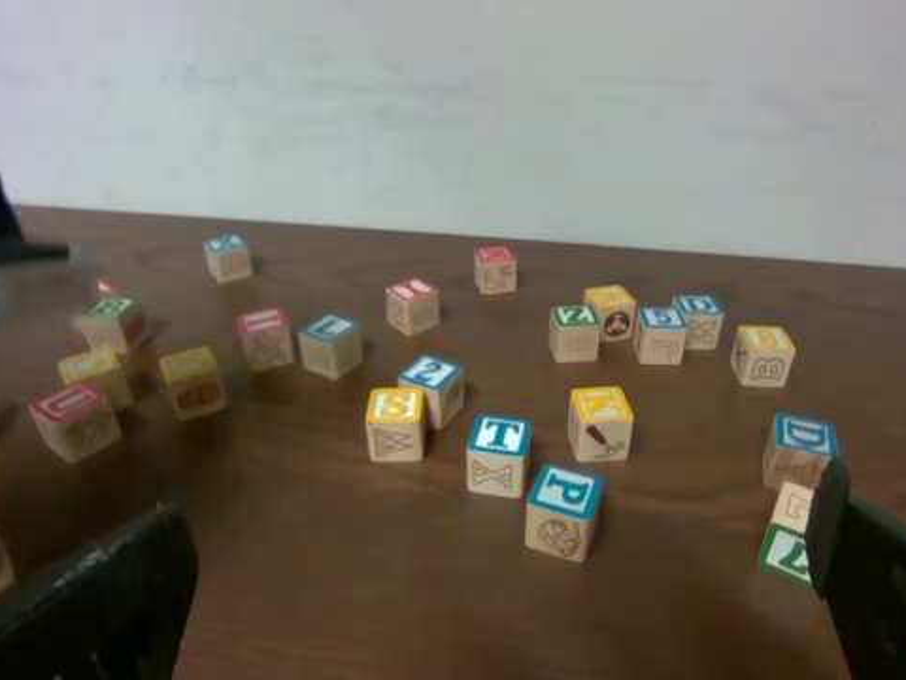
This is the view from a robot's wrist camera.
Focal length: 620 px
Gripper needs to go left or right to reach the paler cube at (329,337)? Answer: left
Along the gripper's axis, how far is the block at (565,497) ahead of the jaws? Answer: about 154 mm
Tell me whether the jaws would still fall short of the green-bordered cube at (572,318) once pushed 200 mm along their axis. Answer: yes
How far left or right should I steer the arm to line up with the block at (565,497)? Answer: 30 mm to the right
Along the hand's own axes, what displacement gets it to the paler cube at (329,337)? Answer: 112 mm to the left, 94 mm down and 290 mm forward
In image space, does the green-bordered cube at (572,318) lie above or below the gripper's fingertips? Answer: above
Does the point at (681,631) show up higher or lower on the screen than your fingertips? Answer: lower
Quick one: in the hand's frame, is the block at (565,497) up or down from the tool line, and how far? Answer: 112 mm down
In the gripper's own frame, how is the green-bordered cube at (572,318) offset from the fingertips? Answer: 49 mm to the right, 92 mm down and 318 mm forward
